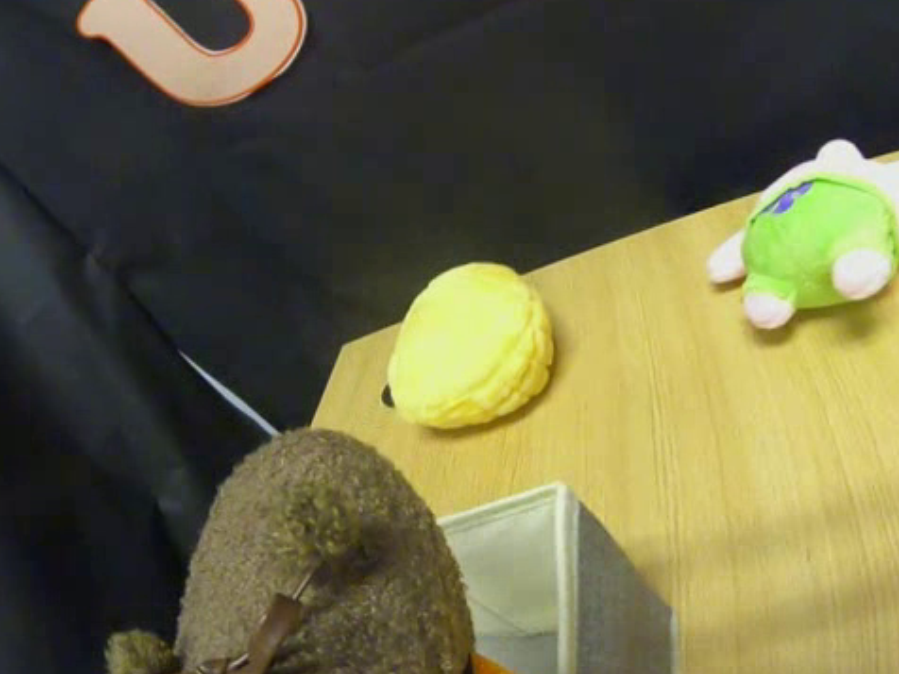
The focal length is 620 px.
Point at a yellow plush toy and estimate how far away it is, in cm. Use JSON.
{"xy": [469, 357], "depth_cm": 50.8}
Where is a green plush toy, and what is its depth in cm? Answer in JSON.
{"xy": [813, 253], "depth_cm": 36.4}
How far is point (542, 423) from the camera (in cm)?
53.9
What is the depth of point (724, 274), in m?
0.505
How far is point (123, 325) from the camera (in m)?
0.872
